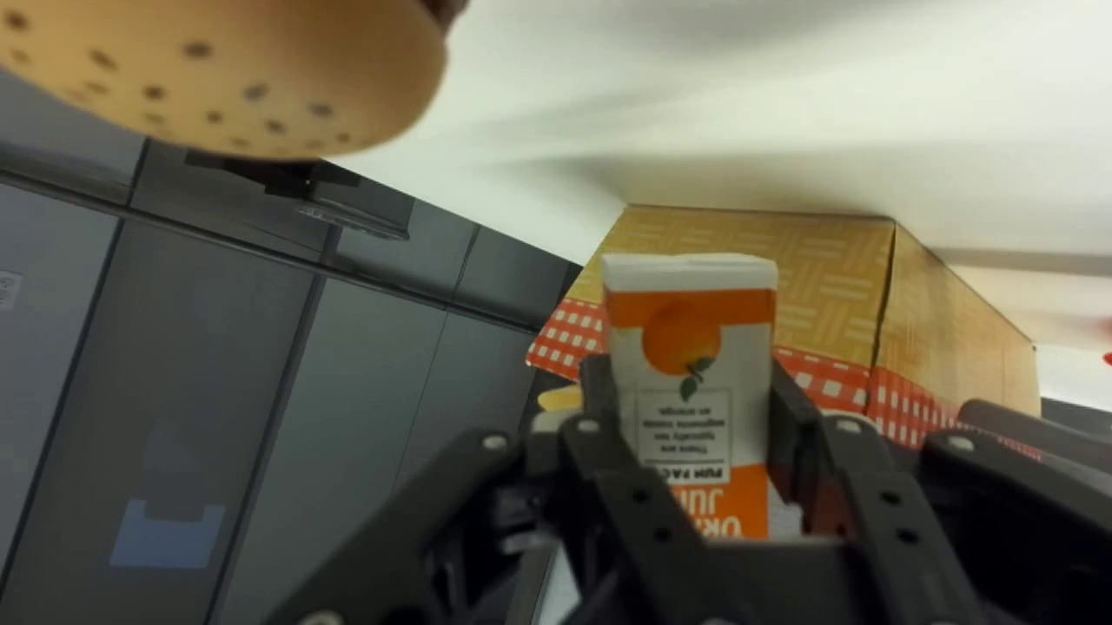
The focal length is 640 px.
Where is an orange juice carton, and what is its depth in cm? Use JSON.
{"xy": [689, 300], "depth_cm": 14.2}
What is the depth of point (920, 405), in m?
0.246
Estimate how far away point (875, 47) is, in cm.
13.5
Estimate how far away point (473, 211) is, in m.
0.517
